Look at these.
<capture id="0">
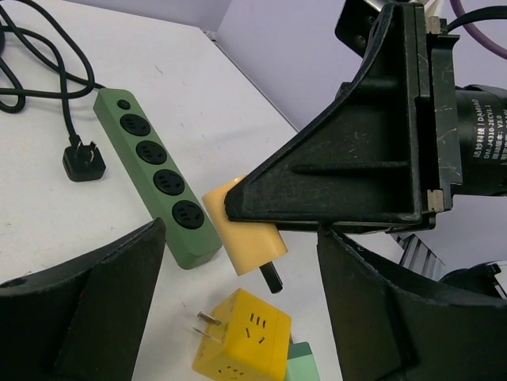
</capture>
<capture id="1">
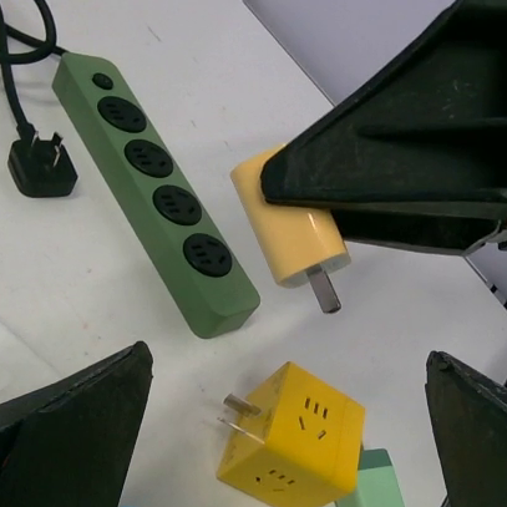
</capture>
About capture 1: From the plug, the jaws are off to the right as seen in the photo.
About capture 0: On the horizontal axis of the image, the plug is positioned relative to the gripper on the left.
